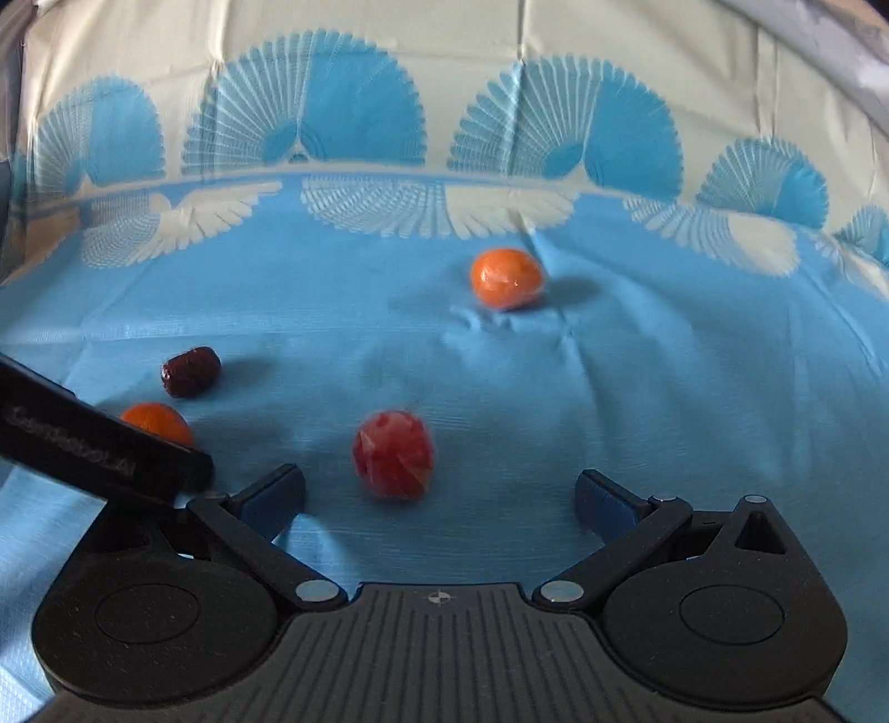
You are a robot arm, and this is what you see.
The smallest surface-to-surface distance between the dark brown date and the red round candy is 9 cm.
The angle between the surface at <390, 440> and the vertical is 79°.
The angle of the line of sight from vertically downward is 48°.
